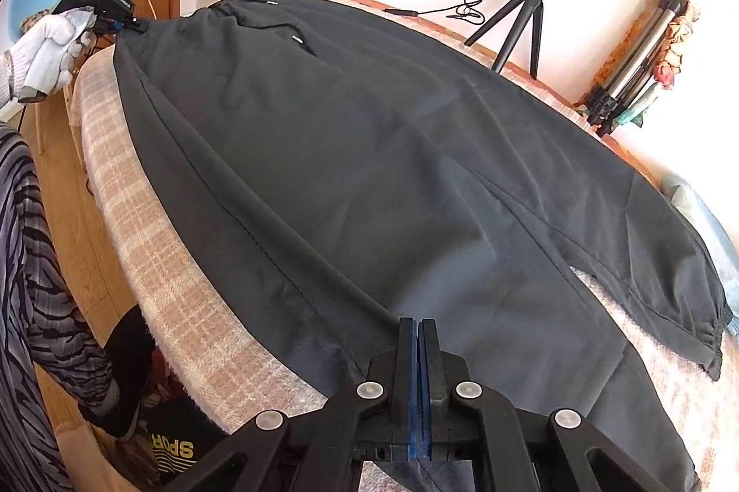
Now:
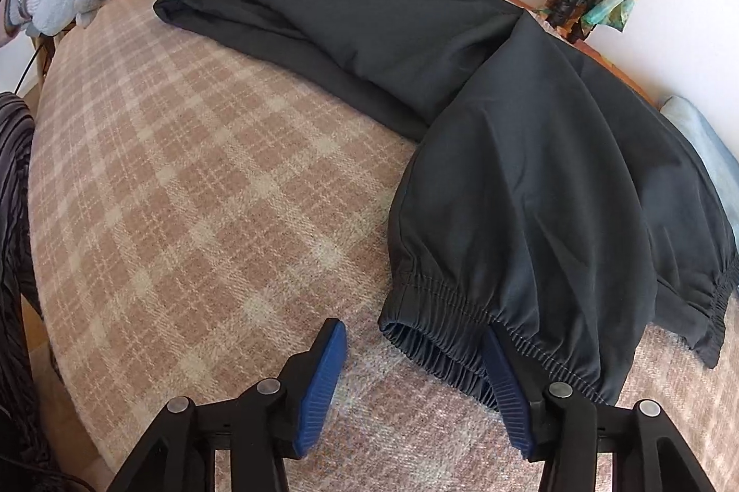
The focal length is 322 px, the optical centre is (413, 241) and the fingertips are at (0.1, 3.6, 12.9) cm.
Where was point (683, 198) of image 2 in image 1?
[695, 275]
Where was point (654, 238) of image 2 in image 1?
[680, 305]
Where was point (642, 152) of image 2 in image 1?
[673, 248]
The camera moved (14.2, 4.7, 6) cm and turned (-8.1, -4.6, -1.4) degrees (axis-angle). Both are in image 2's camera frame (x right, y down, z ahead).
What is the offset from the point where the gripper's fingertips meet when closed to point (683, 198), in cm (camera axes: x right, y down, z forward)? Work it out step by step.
In image 1: (695, 275)
Lens distortion: too large to triangulate
Estimated depth ≈ 18.1 cm
Right of the camera ≈ 20.9 cm
Down from the camera ≈ -3.3 cm
Offset = (right, down, depth) - fingertips = (20.9, -3.3, 18.1) - (0.1, 3.6, 12.9) = (20.8, -6.9, 5.2) cm
Between the fingers? no
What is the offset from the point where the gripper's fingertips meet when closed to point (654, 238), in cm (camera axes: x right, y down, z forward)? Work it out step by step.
In image 1: (680, 305)
Lens distortion: too large to triangulate
Estimated depth ≈ 18.0 cm
Right of the camera ≈ 17.0 cm
Down from the camera ≈ -0.2 cm
Offset = (right, down, depth) - fingertips = (17.0, -0.2, 18.0) - (0.1, 3.6, 12.9) = (16.9, -3.8, 5.1) cm
Between the fingers? no
